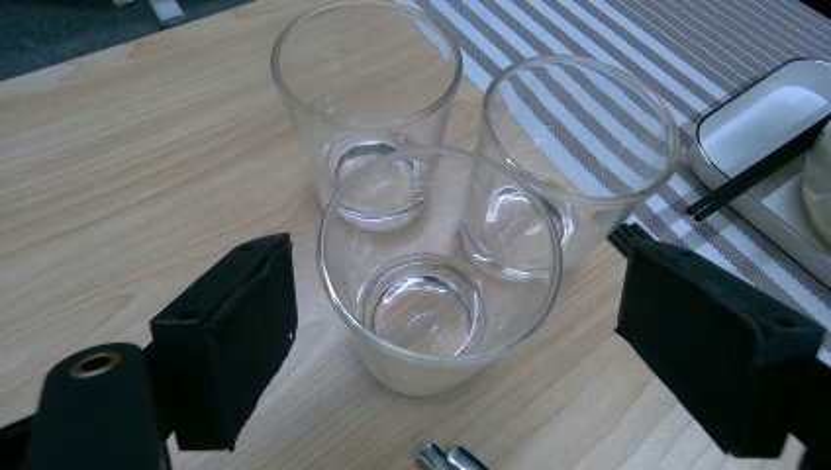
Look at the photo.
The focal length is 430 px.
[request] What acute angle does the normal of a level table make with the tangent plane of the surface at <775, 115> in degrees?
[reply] 90
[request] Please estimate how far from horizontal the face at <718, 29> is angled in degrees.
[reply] 1
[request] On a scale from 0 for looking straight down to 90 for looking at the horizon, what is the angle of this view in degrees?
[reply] 29
